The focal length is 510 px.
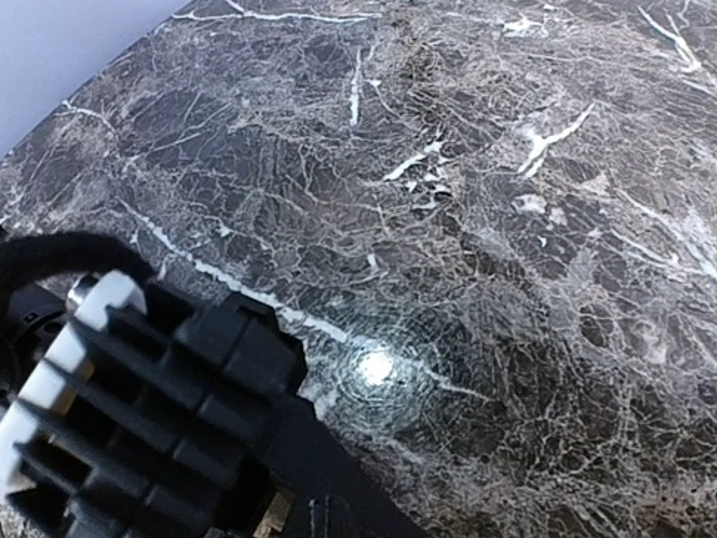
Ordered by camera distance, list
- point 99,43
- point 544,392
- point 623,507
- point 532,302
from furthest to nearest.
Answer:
point 99,43 → point 532,302 → point 544,392 → point 623,507

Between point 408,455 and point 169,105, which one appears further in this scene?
point 169,105

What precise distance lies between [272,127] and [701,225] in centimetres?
26.1

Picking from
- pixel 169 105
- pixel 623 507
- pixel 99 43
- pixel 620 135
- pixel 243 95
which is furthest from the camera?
pixel 99 43

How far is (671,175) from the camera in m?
0.219

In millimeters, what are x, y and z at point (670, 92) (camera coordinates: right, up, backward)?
(184, 101, -246)

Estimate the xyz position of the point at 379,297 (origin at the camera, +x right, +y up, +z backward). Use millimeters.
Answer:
(9, -13, -231)

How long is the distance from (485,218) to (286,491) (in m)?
0.168

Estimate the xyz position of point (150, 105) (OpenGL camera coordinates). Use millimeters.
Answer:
(-179, 142, -398)

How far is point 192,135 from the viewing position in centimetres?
35.0

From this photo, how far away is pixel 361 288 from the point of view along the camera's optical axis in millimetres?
237

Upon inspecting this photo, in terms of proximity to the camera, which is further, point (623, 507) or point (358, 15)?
point (358, 15)

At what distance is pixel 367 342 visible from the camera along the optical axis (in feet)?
0.725

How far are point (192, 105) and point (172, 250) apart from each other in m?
0.148

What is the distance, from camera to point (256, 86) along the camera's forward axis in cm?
36.1

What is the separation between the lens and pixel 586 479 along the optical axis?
0.163 m

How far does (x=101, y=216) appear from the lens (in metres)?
0.332

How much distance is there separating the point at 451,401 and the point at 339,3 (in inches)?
13.91

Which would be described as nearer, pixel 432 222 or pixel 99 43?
pixel 432 222

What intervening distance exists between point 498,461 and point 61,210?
0.362 metres

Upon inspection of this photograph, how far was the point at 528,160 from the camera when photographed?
0.250 meters

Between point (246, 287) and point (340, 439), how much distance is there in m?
0.098

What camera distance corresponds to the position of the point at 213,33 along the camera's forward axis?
44.3 centimetres
